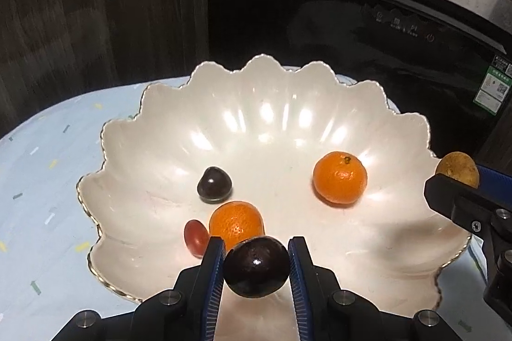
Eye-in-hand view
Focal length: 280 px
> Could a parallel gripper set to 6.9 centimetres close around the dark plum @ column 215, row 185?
Yes
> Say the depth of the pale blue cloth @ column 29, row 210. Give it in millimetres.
Maybe 216 millimetres.
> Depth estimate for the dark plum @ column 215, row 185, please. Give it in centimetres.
22.3 centimetres, roughly.
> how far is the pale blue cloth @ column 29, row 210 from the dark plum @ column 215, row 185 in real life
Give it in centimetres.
Just about 19.7 centimetres.
